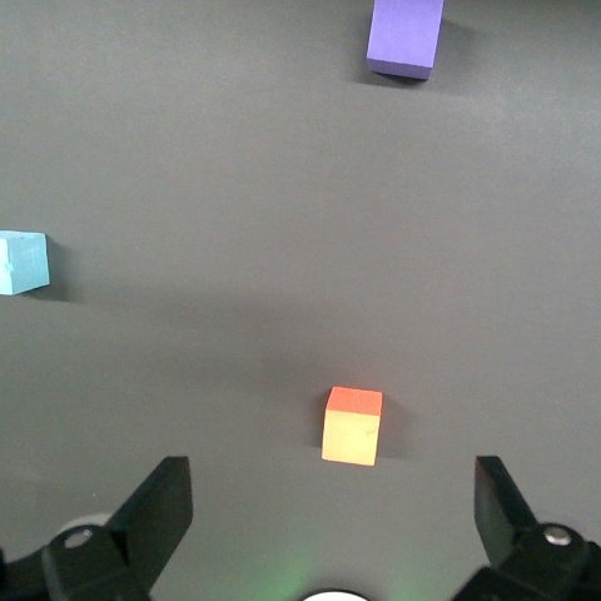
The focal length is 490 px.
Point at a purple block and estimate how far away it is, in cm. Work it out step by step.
Position in the image: (403, 40)
Opposite edges: (371, 31), (436, 40)
Span in pixels = sqrt((436 - 371)^2 + (40 - 31)^2) = 66 px
Physical span: about 5.9 cm
Depth = focal length * physical span / span in pixels = 490 * 5.9 / 66 = 43.8 cm
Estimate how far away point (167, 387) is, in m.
0.602
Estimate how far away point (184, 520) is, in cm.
15.1
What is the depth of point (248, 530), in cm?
64.1
